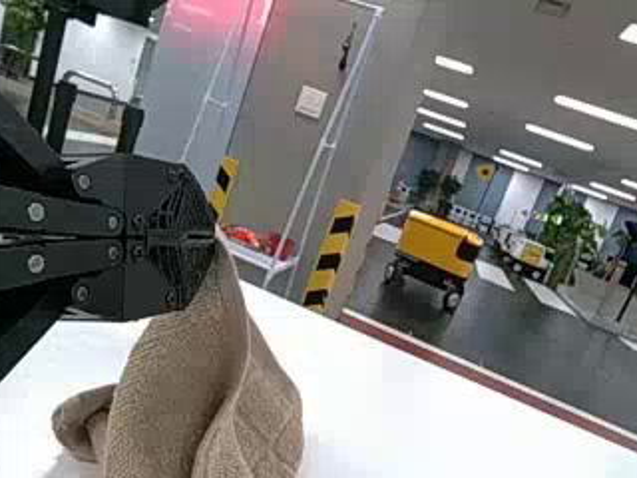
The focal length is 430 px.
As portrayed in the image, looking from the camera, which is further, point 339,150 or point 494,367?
point 494,367

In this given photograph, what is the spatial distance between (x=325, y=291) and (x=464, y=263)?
83.00 inches

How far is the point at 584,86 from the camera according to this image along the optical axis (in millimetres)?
4680

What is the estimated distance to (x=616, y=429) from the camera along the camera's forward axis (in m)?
2.579

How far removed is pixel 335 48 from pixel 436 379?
69.42 inches

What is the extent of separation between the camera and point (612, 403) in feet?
9.772

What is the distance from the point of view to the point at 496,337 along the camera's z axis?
11.928 ft

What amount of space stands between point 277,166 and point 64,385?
5.968 feet

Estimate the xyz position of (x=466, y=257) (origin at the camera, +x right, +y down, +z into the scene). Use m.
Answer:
(1.329, 0.169, 3.753)

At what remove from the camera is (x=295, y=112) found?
2013 millimetres

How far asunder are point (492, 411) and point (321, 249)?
1609mm

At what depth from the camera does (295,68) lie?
199.5 cm

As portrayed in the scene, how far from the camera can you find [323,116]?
196.9 centimetres

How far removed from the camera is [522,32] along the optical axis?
13.089 feet

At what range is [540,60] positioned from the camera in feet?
14.564

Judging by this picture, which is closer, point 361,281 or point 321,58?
point 321,58

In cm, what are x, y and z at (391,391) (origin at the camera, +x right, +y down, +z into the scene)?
(7.2, 15.0, 42.0)

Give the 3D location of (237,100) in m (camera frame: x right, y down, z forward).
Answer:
(-0.384, -0.670, 2.123)

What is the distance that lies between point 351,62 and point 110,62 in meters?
7.954

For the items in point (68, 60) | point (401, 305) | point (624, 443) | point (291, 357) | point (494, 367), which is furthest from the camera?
point (68, 60)

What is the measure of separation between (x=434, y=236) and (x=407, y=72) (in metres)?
2.145

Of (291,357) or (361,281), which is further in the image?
(361,281)

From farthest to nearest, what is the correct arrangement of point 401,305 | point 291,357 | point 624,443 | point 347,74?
point 401,305
point 624,443
point 347,74
point 291,357
